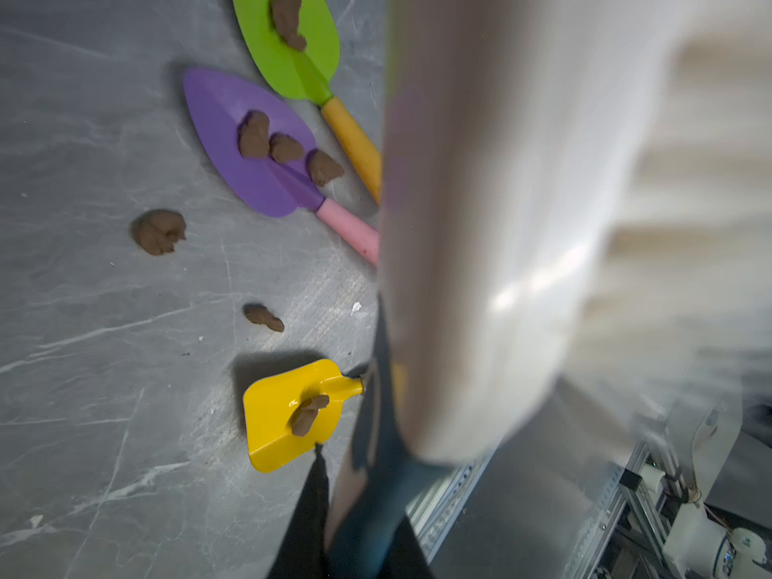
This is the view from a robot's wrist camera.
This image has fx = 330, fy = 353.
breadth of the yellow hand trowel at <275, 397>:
9.3 cm
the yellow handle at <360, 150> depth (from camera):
25.1 cm
